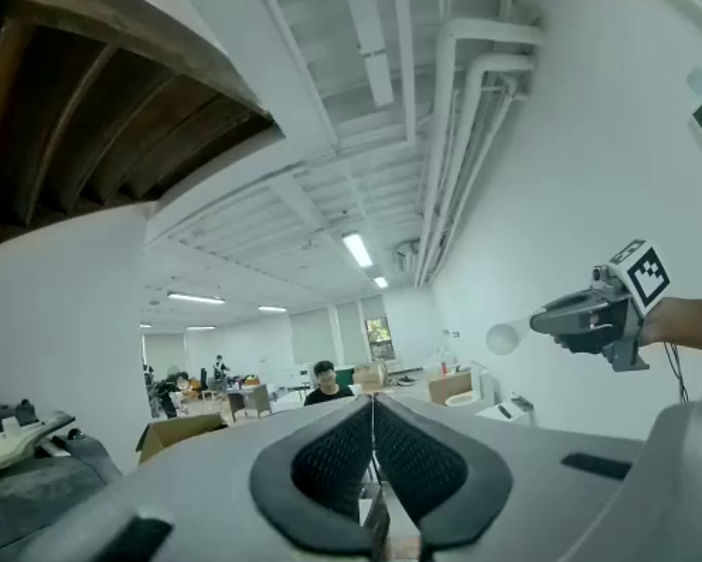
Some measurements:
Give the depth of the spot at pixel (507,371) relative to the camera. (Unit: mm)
1886 millimeters
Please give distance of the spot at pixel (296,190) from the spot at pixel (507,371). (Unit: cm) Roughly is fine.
282 centimeters
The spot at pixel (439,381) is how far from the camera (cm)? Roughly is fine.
267 centimeters
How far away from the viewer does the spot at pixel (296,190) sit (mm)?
1806 millimeters
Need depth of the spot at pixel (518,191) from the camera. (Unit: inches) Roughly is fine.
48 inches
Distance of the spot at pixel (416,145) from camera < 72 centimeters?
nope
